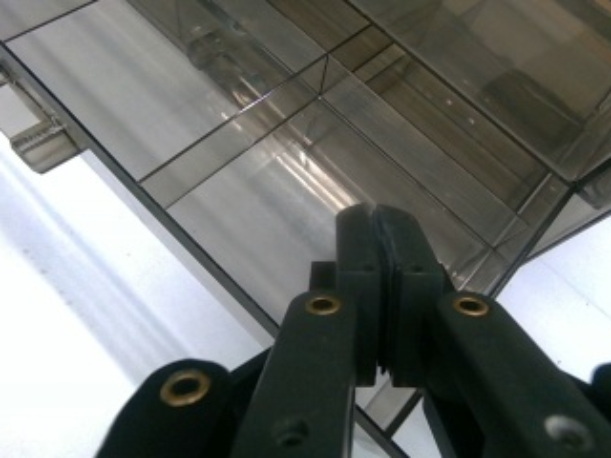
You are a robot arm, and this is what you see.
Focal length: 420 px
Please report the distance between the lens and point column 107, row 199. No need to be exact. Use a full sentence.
The range from the camera to point column 107, row 199 is 0.15 metres.
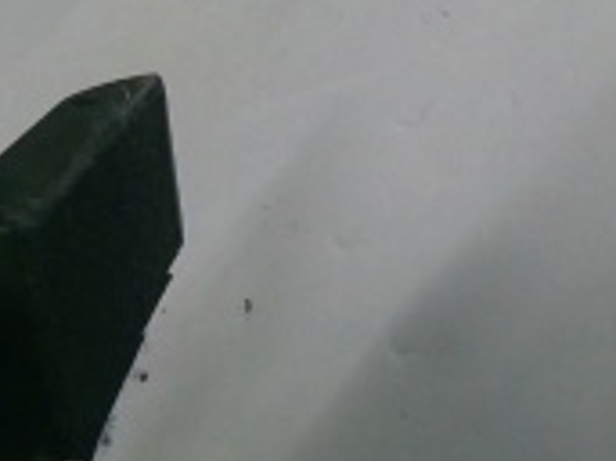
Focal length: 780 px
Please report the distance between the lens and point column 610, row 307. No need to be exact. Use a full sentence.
The range from the camera to point column 610, row 307 is 0.11 metres.
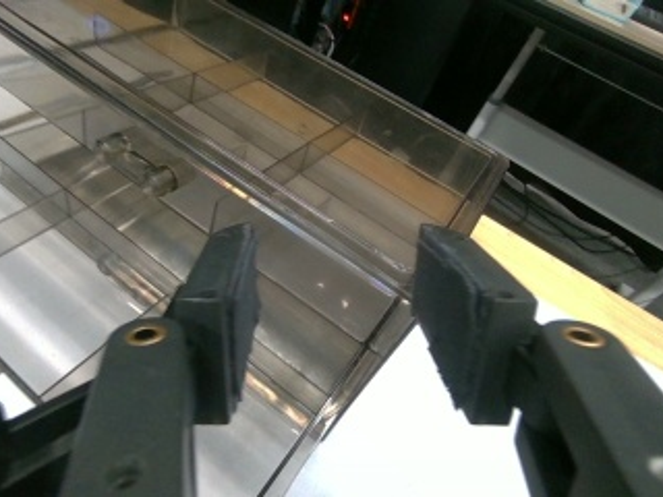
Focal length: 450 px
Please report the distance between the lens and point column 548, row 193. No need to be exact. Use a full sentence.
The range from the camera to point column 548, row 193 is 1.87 metres.
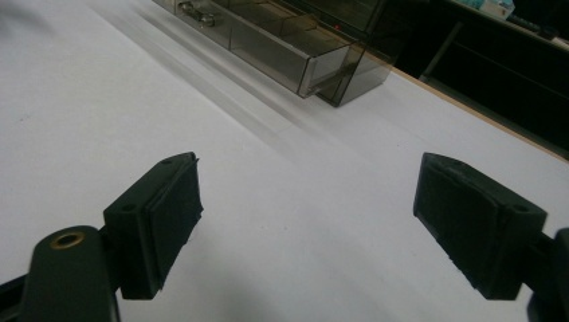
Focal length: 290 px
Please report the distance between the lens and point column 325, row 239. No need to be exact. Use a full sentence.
The range from the camera to point column 325, row 239 is 0.16 metres.
